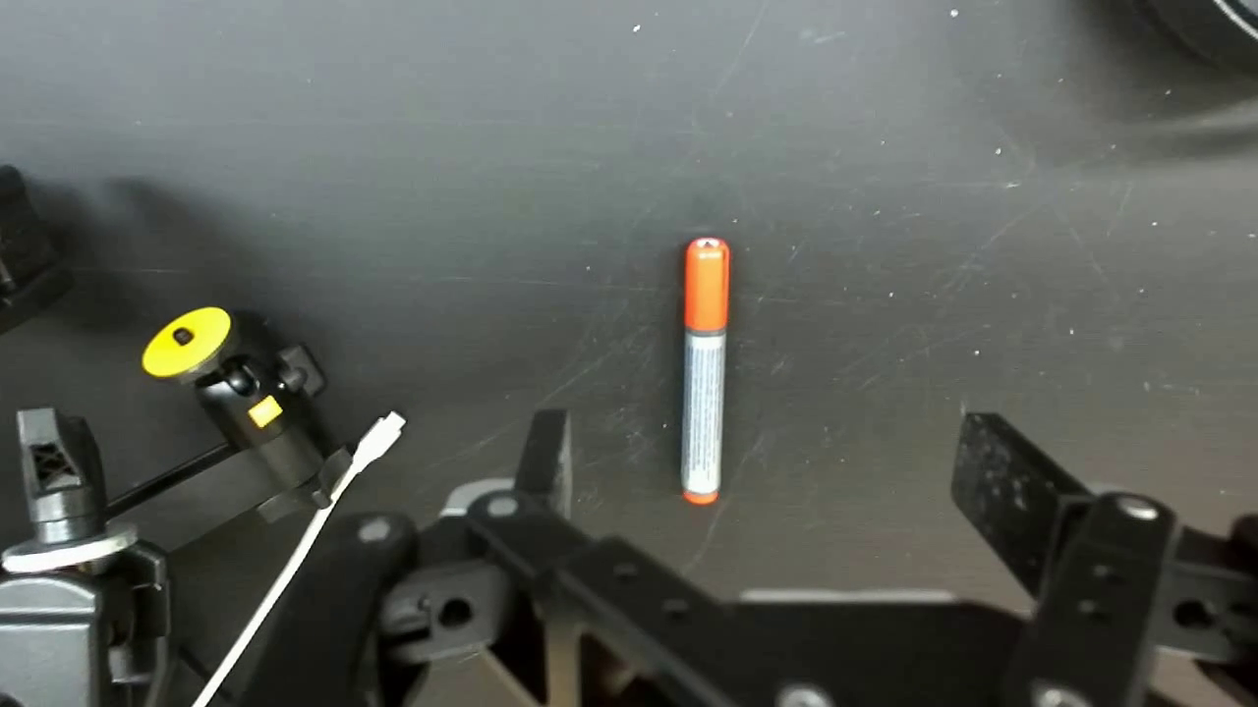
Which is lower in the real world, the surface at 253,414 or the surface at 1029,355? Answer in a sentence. Of the surface at 253,414 and the surface at 1029,355, the surface at 1029,355 is lower.
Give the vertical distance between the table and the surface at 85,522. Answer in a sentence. Relative to the table, the height of the surface at 85,522 is 9.9cm.
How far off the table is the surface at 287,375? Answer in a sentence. Relative to the table, the height of the surface at 287,375 is 1.6cm.
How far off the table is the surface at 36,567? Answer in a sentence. The surface at 36,567 is 11.2cm above the table.
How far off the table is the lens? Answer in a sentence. The lens's height over the table is 29.4cm.
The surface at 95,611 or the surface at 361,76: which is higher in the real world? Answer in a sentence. The one that's higher is the surface at 95,611.
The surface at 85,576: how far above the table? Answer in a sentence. Measured up from the table, the surface at 85,576 is at 11.2cm.
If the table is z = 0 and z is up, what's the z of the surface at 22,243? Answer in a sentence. The surface at 22,243 is 4.1cm above the table.
